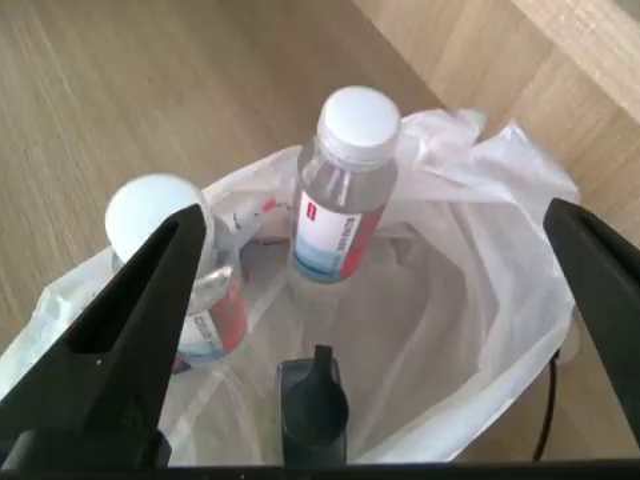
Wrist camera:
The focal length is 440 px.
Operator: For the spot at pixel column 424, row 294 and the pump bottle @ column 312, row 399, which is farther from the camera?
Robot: the spot at pixel column 424, row 294
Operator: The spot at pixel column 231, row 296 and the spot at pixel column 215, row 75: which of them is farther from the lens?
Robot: the spot at pixel column 215, row 75
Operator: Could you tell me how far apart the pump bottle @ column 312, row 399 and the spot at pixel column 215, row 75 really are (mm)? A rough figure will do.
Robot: 343 mm
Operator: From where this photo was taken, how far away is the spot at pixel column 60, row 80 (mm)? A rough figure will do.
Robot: 410 mm
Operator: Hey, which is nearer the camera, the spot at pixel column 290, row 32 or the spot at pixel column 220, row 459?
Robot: the spot at pixel column 220, row 459
